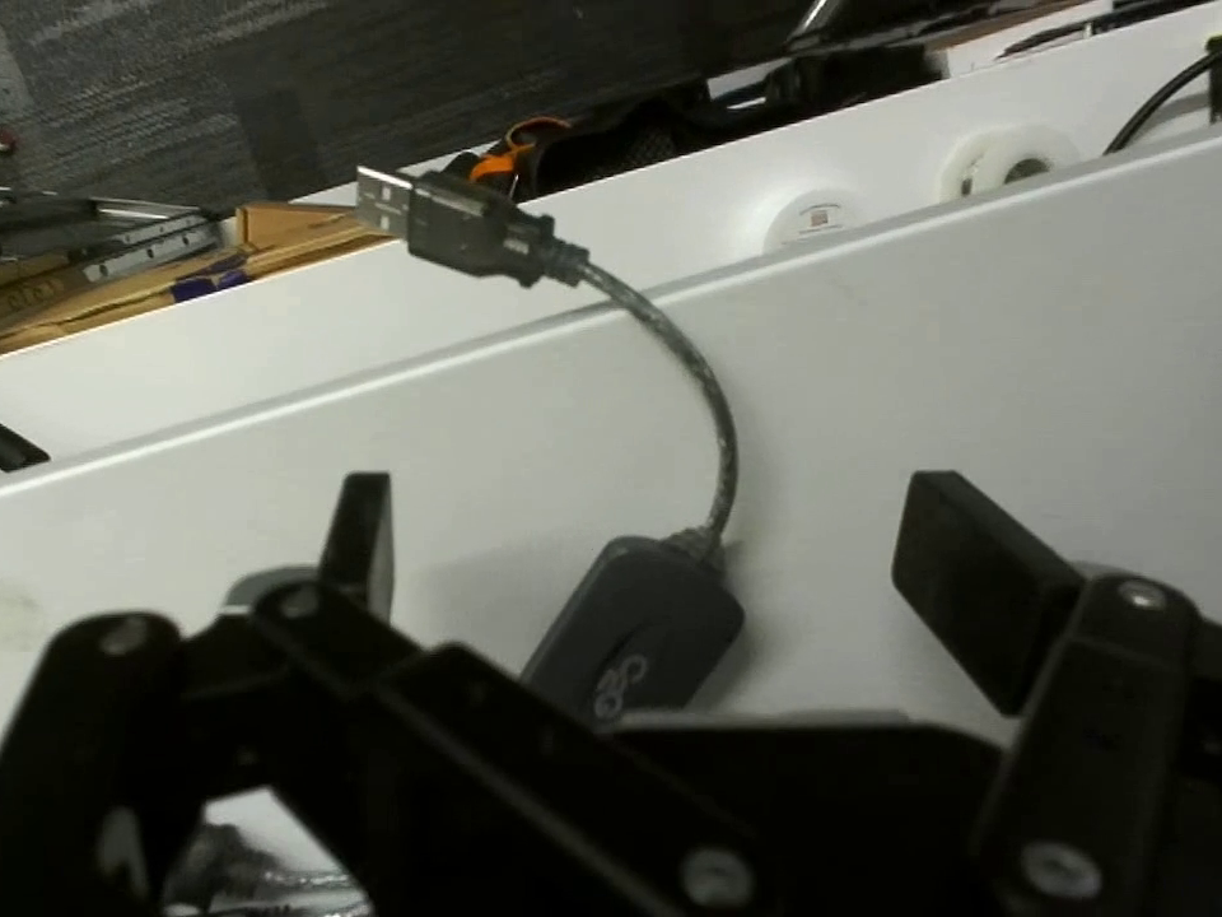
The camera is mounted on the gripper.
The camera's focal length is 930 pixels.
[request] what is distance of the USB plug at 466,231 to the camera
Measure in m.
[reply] Maybe 0.182 m.
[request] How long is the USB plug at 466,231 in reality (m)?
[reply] It's 0.047 m long.
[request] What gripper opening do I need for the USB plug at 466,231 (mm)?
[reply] Just about 17 mm.
